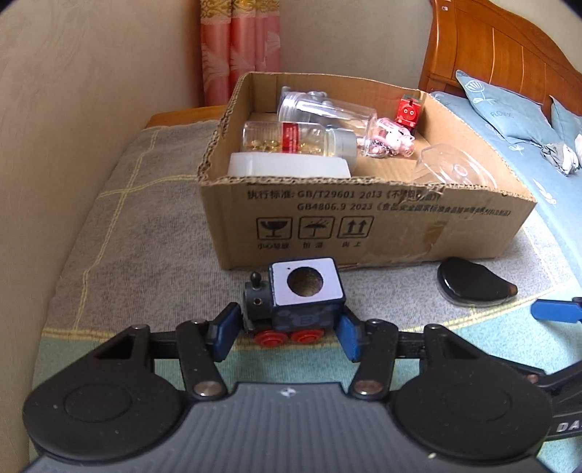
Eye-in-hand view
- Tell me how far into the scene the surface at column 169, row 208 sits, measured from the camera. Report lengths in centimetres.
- Approximately 22.0 centimeters.
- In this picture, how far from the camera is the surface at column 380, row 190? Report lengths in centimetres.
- Approximately 13.9 centimeters.
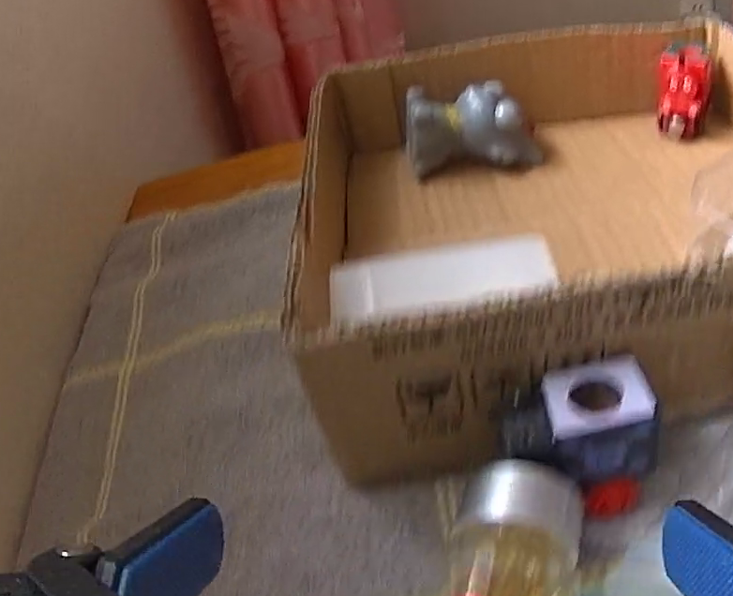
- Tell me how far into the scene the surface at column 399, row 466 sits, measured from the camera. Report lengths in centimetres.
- Approximately 24.8 centimeters.
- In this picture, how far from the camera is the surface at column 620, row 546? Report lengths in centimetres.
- Approximately 21.6 centimeters.
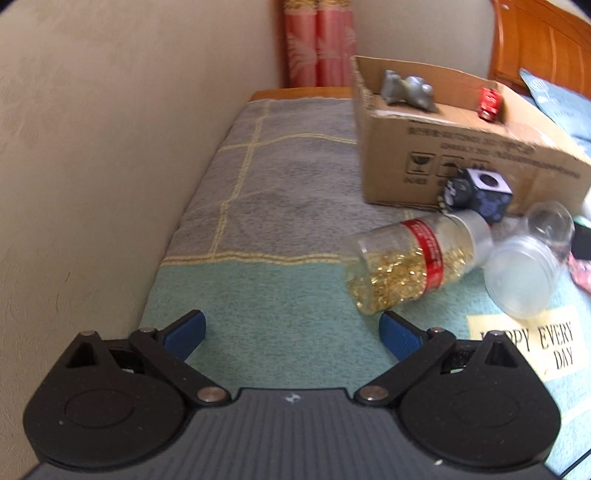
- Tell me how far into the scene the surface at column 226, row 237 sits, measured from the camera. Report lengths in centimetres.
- Approximately 20.5 centimeters.
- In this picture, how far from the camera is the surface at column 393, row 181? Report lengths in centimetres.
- Approximately 19.1 centimeters.
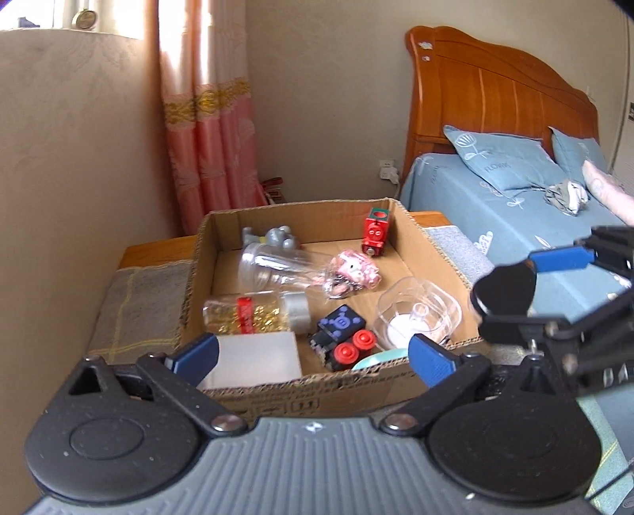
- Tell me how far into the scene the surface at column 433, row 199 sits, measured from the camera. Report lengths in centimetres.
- Approximately 110.4 centimeters.
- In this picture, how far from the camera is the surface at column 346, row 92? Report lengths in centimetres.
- Approximately 115.1 centimeters.
